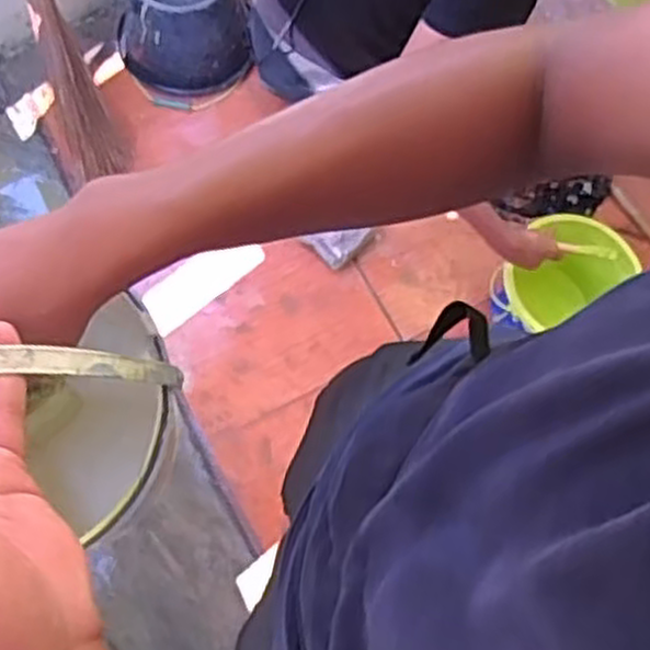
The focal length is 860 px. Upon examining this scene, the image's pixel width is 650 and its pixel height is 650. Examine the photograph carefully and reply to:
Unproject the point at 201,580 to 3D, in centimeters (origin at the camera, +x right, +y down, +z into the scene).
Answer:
(-20.7, 41.5, 141.2)

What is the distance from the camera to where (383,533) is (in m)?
0.395

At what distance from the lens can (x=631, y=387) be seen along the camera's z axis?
25.7 centimetres

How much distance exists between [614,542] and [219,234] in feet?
0.787

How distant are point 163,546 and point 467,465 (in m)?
1.158

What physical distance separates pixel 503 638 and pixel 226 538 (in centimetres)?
121.9

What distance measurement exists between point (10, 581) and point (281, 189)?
0.220 m

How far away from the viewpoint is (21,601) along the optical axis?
10.75 inches

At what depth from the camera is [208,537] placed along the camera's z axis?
1429mm

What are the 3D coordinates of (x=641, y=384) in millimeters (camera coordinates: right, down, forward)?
(89, 16, 254)

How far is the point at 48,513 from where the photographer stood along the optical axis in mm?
325

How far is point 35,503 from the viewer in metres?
0.326

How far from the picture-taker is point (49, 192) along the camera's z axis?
155.7cm

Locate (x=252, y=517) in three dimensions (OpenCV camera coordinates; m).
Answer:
(-0.126, 0.321, 1.451)

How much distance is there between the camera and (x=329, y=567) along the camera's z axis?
0.468 meters

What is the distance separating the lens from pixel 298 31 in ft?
4.042
